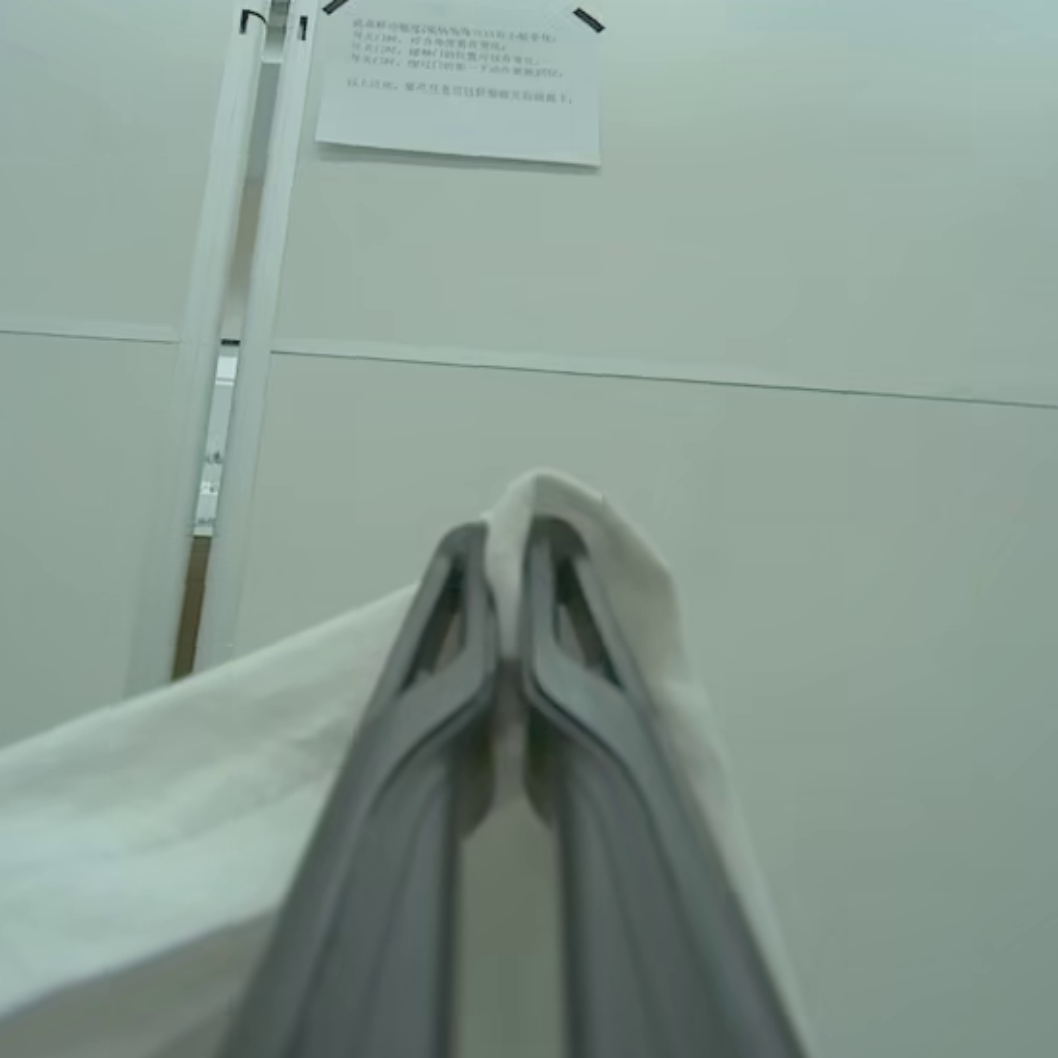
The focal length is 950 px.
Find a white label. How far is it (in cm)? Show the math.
Location: (456, 79)
Edge pixels: (325, 70), (599, 90)
Apparent size = √((599 − 325)² + (90 − 70)²) = 275 px
Physical size ≈ 29.8 cm
Depth = focal length × physical size / apparent size = 950 × 29.8 / 275 = 102.9 cm
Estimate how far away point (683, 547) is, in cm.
88.0
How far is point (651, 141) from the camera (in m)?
1.024
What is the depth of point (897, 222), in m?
1.013
